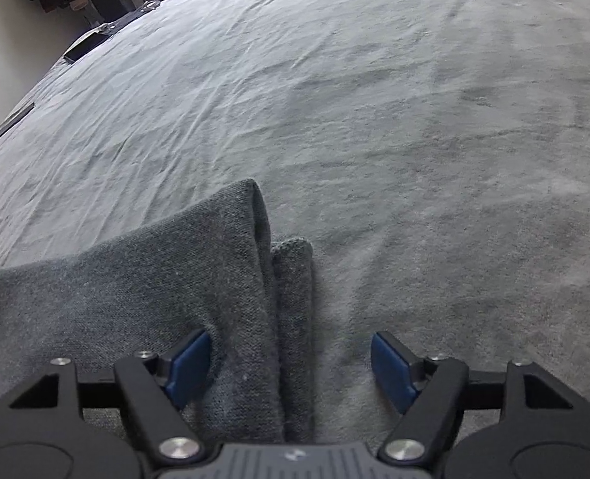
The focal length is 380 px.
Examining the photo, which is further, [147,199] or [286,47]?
[286,47]

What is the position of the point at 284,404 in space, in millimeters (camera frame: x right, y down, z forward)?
(-4, 68, 148)

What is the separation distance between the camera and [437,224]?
189mm

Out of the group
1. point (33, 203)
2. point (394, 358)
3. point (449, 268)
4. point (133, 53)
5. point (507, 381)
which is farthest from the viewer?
point (133, 53)

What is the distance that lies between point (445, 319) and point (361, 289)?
4.4 centimetres

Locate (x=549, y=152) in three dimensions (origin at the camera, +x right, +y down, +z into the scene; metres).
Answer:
(0.153, -0.053, 0.190)

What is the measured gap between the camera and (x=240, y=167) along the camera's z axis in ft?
0.912

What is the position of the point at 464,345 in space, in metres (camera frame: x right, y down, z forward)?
(0.071, 0.044, 0.146)

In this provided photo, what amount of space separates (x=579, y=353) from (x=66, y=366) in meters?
0.179

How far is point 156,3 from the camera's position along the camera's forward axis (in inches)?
46.26

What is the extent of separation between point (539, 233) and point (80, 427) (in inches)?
7.68

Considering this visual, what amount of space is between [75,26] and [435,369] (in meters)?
2.771

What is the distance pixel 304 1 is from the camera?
525 mm

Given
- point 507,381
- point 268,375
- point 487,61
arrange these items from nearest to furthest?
1. point 507,381
2. point 268,375
3. point 487,61

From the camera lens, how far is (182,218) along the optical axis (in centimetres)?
19.2

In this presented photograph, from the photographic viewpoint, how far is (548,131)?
200 millimetres

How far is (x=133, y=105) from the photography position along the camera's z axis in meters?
0.463

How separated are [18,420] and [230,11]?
75.3 cm

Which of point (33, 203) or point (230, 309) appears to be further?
point (33, 203)

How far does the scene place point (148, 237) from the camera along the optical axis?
0.647 ft

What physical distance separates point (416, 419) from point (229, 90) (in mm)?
379

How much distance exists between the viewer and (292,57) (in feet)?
1.249

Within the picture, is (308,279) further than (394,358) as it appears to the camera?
Yes
